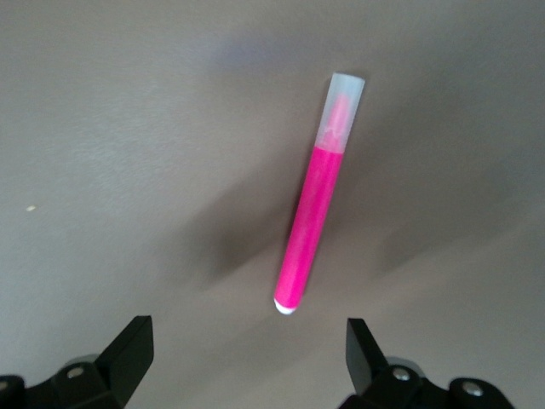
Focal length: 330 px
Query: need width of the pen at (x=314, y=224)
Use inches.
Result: 0.6in
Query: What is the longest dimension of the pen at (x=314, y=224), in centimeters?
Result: 13.4cm
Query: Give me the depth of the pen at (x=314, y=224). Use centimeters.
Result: 17.6cm
